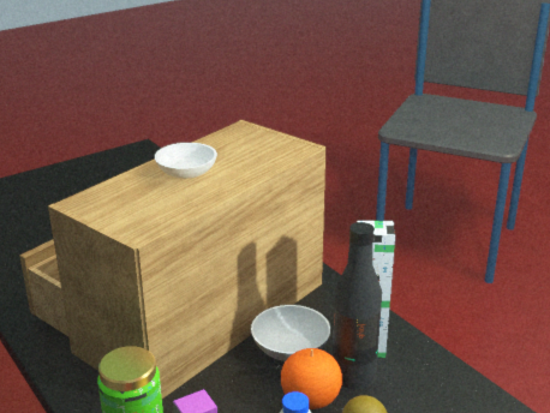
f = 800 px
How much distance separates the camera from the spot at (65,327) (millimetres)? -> around 1144 millimetres
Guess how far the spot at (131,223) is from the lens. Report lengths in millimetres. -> around 975 millimetres
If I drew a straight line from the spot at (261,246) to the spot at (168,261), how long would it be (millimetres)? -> around 183 millimetres
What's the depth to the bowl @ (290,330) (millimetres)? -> around 1164 millimetres
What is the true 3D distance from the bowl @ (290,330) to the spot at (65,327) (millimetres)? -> around 326 millimetres
